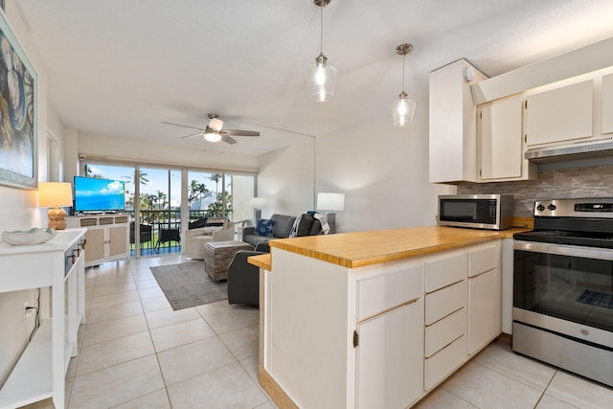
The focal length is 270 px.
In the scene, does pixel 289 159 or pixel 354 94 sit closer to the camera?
pixel 354 94

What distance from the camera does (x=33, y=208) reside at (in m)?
2.24

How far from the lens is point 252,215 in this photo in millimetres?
7109

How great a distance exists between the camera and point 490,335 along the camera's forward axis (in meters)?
2.05

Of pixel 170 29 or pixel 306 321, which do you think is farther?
pixel 170 29

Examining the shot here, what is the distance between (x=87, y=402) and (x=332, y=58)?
2988 millimetres

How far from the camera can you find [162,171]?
591cm

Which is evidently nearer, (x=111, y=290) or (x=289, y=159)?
(x=111, y=290)

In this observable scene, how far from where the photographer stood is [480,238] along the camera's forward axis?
1.87 metres

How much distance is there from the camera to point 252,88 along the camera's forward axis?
3.04 meters

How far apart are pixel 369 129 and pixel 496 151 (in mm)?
2006

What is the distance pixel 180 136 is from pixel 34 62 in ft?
9.82

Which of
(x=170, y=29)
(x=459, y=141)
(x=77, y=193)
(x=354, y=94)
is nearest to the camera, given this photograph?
(x=170, y=29)

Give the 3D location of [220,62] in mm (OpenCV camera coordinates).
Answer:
(-793, -1311, 2479)

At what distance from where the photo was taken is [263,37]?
2090mm

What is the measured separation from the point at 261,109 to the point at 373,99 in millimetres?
1521

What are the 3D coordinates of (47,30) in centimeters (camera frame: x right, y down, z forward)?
(-195, -131, 202)

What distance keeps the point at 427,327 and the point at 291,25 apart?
2.16 metres

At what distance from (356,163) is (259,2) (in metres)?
3.02

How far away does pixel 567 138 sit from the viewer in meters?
2.08

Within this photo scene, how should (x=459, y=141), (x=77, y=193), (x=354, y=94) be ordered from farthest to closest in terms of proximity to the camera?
(x=77, y=193) → (x=354, y=94) → (x=459, y=141)

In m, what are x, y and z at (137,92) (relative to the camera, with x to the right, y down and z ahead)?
(-2.00, -1.32, 3.16)

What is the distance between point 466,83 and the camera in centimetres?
245
